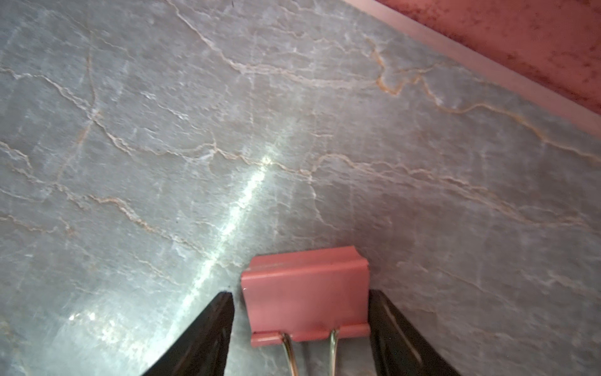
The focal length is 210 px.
Operator: Now determine: the pink folded-metal binder clip at (307, 290) or pixel (63, 22), which is farther from the camera?
1. pixel (63, 22)
2. the pink folded-metal binder clip at (307, 290)
Robot: 1
Operator: 0.063 metres — is pixel (254, 136) closer than that to the camera?
1. Yes
2. No
Robot: 2
Operator: Tell me the distance from the viewpoint to the grey table at (195, 130).
1. 0.236 metres
2. 0.491 metres
3. 0.055 metres
4. 0.114 metres
Robot: 4
Operator: Where along the depth axis is pixel (512, 186), counting from the camera?
1. 0.108 metres
2. 0.071 metres
Robot: 1
